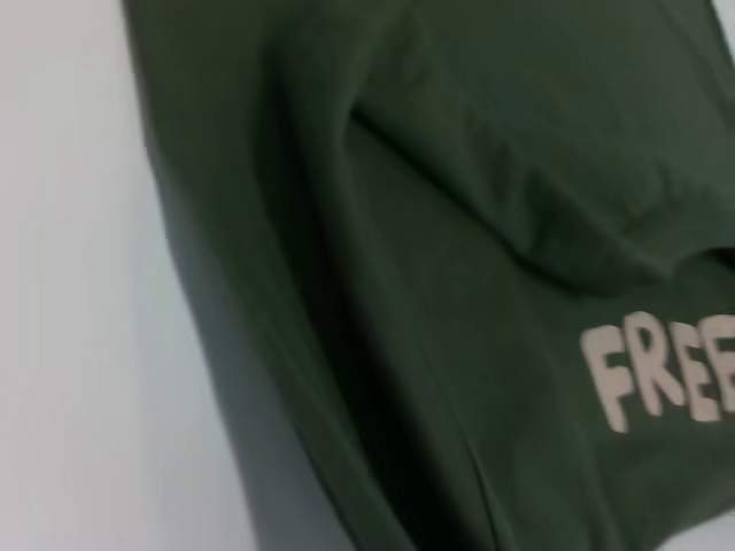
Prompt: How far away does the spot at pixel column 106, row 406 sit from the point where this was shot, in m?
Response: Depth: 0.18 meters.

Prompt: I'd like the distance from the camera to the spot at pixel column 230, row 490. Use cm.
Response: The camera is 20 centimeters from the spot at pixel column 230, row 490.

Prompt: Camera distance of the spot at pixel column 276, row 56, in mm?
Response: Approximately 257 millimeters.

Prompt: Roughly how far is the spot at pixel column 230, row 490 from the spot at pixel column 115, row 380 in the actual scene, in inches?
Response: I get 2 inches.

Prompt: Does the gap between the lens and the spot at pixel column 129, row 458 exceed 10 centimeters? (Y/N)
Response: Y

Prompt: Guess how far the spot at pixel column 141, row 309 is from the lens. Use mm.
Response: That's 194 millimeters.

